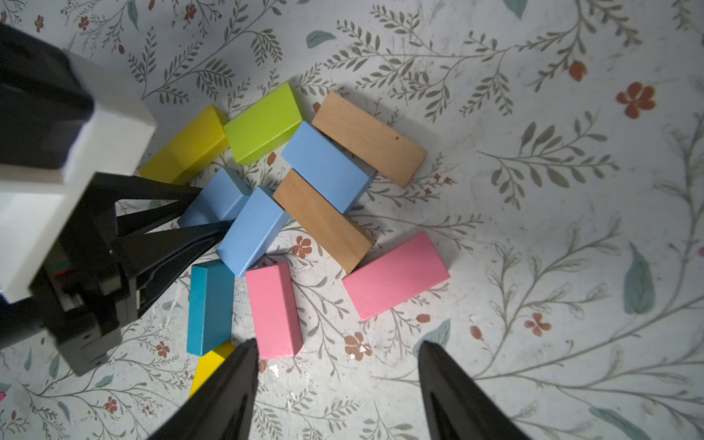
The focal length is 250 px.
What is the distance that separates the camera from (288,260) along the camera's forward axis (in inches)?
7.47

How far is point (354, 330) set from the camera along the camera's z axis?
17.4cm

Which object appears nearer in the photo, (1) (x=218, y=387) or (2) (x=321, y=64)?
(1) (x=218, y=387)

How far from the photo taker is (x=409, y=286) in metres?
0.15

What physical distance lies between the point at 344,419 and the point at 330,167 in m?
0.17

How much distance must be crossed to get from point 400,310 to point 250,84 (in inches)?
7.78

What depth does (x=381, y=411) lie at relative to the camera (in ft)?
0.55

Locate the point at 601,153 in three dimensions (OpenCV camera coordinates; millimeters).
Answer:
(144, -32, 136)

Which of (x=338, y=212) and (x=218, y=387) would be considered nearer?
(x=218, y=387)

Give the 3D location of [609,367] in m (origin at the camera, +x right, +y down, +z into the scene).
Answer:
(0.146, 0.077, 0.134)

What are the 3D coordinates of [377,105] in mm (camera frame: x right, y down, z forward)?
(25, -71, 171)

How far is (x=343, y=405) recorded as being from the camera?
0.577ft

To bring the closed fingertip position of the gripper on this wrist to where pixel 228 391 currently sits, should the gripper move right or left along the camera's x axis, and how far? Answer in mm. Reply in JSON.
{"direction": "left", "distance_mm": 33}

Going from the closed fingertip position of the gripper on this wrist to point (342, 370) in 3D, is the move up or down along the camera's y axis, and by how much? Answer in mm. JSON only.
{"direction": "down", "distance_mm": 53}

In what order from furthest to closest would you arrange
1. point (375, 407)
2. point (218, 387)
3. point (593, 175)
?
1. point (375, 407)
2. point (593, 175)
3. point (218, 387)

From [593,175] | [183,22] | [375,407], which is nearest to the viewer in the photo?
[593,175]

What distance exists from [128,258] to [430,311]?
0.571ft

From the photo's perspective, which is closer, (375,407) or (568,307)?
(568,307)

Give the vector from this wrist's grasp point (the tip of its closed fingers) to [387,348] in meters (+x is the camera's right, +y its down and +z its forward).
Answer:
(0.031, 0.034, 0.073)

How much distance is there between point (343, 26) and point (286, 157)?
0.10 meters

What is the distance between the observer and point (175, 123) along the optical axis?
22.0cm

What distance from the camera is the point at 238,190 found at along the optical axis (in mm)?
185

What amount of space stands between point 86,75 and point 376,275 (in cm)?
15.3

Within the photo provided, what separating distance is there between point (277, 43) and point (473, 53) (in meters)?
0.14

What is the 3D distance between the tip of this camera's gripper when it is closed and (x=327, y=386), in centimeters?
10.7

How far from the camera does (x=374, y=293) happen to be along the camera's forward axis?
0.513ft

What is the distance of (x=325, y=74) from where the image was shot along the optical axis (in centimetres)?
18.2
